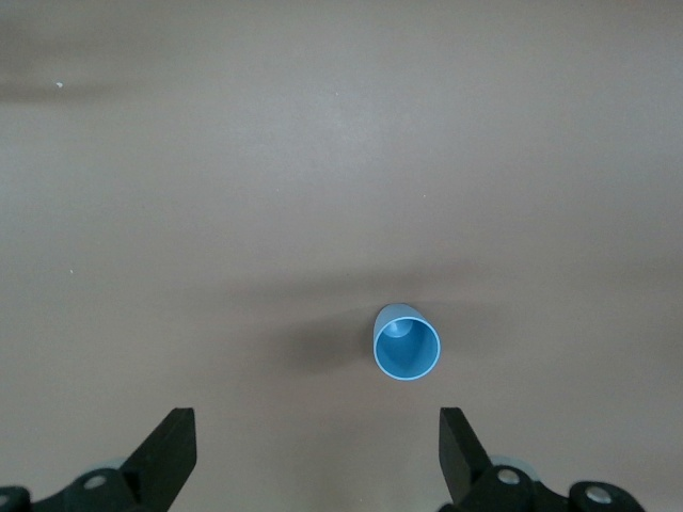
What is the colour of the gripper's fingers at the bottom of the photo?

The gripper's fingers are black.

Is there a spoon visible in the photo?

No, there is not.

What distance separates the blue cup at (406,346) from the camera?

0.562 metres

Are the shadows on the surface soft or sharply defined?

Soft and diffuse.

